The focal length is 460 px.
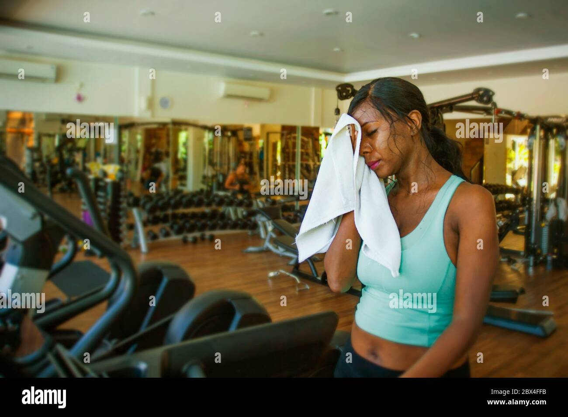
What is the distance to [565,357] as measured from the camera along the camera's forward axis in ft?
7.86

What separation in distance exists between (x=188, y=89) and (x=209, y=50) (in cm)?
126

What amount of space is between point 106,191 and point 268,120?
8.67ft

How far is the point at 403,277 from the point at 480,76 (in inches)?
81.7

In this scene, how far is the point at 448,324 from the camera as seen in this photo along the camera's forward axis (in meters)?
0.76

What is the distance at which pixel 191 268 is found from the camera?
12.6 feet

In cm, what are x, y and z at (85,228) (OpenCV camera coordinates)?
(-29, 3, 66)

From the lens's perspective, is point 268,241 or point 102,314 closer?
point 102,314

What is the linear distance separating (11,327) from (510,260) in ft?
12.6

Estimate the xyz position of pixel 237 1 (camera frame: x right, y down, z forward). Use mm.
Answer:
(-350, -1547, 3393)

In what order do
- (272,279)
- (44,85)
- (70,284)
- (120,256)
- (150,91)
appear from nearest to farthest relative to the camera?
1. (120,256)
2. (70,284)
3. (272,279)
4. (44,85)
5. (150,91)

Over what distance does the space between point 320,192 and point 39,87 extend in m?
4.54

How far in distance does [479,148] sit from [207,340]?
2.43 ft

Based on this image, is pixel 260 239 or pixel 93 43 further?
pixel 260 239

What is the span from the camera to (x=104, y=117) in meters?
4.95

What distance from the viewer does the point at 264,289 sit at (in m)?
3.39

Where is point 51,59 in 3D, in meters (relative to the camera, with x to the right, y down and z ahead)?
(-2.25, -1.44, 4.41)

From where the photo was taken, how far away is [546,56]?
2949 millimetres

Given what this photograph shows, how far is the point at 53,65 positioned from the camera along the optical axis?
4301mm

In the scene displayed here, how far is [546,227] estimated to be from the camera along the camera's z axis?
4.29 m

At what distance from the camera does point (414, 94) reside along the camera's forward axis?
732 millimetres

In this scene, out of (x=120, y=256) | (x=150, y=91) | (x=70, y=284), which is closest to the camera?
(x=120, y=256)

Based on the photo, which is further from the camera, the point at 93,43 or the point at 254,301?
the point at 93,43
